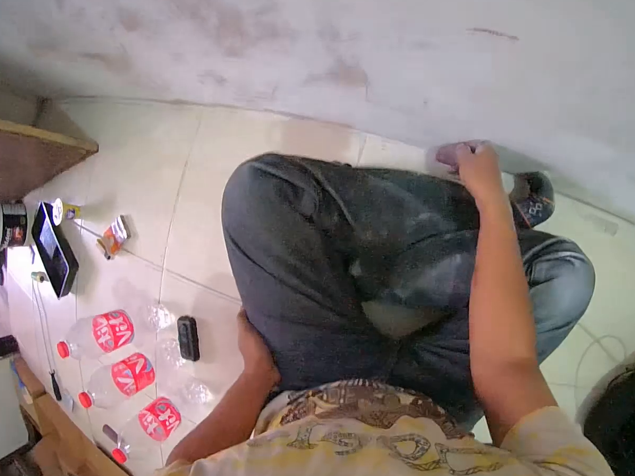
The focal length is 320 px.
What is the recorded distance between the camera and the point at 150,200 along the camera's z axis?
29.47 inches

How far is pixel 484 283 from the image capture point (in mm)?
358

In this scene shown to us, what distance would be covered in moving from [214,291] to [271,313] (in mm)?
308

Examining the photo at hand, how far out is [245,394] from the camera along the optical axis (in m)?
0.431

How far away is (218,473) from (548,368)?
0.669 m

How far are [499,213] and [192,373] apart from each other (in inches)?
30.00

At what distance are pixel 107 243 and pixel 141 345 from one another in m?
0.300

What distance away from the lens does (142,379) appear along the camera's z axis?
0.571 meters

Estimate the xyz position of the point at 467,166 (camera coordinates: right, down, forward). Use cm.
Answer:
(20.4, -10.1, 40.4)

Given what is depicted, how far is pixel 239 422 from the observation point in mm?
415

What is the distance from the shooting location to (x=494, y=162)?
405mm

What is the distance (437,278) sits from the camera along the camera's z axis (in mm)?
457

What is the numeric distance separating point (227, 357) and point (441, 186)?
22.94 inches

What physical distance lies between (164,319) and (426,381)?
0.627 meters

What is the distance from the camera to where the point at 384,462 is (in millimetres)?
212

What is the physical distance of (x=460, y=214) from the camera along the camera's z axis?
482 mm

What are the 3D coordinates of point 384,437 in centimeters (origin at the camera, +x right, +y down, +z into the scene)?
(5.3, 18.4, 25.1)

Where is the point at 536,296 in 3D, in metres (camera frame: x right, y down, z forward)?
(0.297, 0.081, 0.363)
